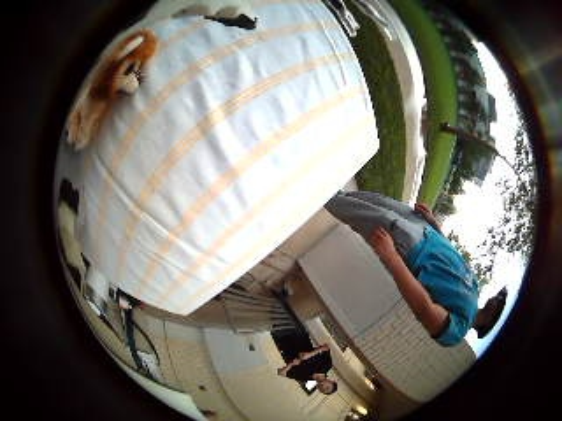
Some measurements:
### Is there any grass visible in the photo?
Yes, grass is visible in the photo.

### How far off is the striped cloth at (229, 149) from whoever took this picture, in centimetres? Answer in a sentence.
It's about 14.1 cm away.

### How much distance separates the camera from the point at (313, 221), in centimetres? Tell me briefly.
Approximately 146.8 cm.

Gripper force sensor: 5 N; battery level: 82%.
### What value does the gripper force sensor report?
The gripper force sensor reports 5 N.

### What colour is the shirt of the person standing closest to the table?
The shirt is blue.

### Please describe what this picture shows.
The picture is a tilted fisheye view of an outdoor scene with a table covered by a striped cloth, a furry toy at its edge, two people nearby, and grass and trees in the background.

